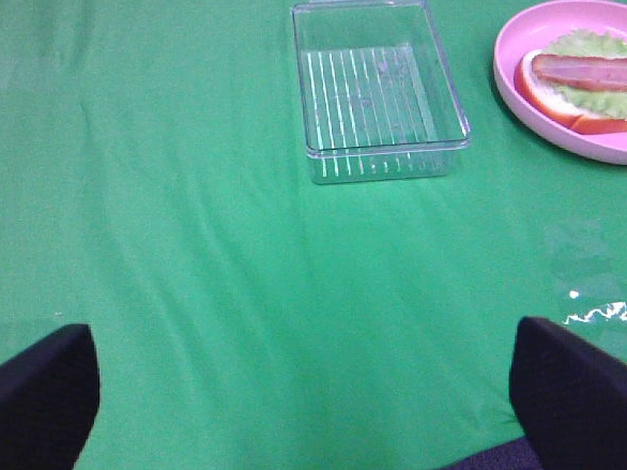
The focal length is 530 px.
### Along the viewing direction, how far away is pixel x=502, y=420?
The distance between the camera and pixel x=502, y=420 comes out to 35.9 cm.

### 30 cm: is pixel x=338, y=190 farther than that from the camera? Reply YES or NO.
YES.

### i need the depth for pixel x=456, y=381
The camera is separated from pixel x=456, y=381 by 37.2 cm.

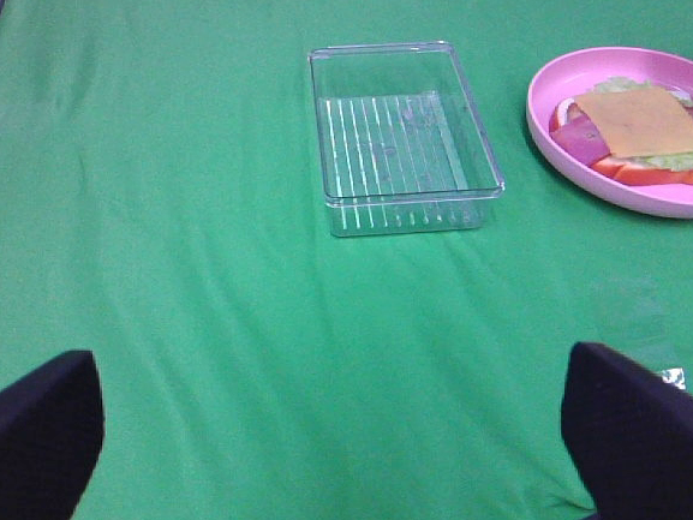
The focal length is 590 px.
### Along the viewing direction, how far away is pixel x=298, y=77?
The distance between the camera and pixel x=298, y=77 comes out to 58.7 cm.

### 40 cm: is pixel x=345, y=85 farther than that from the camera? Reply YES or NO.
YES.

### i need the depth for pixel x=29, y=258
The camera is separated from pixel x=29, y=258 by 44.2 cm.

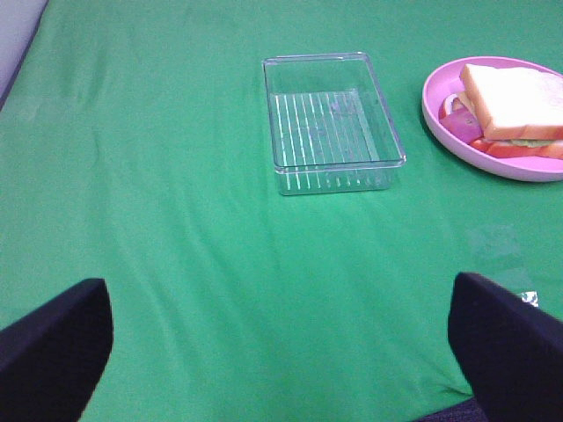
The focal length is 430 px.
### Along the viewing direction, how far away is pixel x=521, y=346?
The distance between the camera and pixel x=521, y=346 comes out to 9.0 cm.

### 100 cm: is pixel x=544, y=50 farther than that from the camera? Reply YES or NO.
NO.

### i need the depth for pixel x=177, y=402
The camera is separated from pixel x=177, y=402 by 33.5 cm.

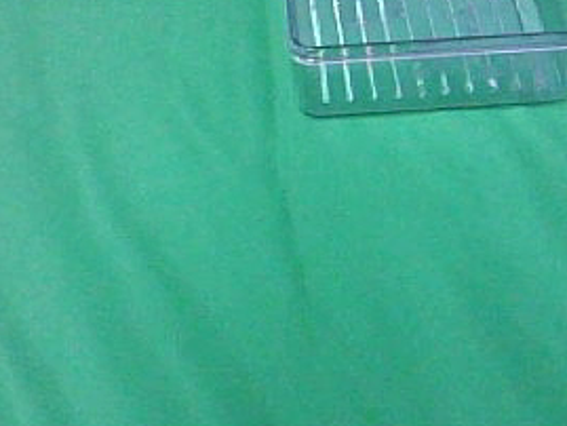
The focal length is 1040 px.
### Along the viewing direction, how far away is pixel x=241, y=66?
The distance between the camera and pixel x=241, y=66 comes out to 47.9 cm.

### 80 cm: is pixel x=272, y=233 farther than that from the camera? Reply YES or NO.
NO.

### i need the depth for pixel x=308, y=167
The camera is separated from pixel x=308, y=167 by 44.6 cm.

